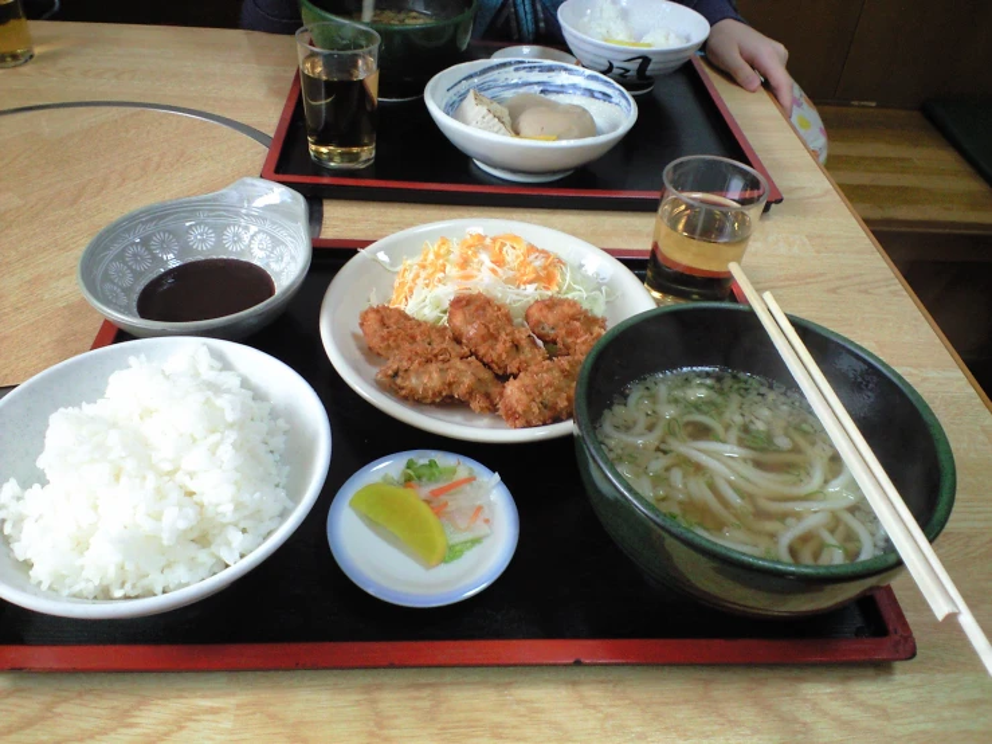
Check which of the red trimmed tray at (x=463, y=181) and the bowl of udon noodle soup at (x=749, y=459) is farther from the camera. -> red trimmed tray
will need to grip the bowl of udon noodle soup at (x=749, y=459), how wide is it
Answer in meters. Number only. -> 0.181
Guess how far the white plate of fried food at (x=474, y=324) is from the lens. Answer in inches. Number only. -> 22.7
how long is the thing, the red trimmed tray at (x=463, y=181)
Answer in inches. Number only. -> 15.1
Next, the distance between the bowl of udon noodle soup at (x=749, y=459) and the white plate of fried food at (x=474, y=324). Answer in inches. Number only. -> 7.0
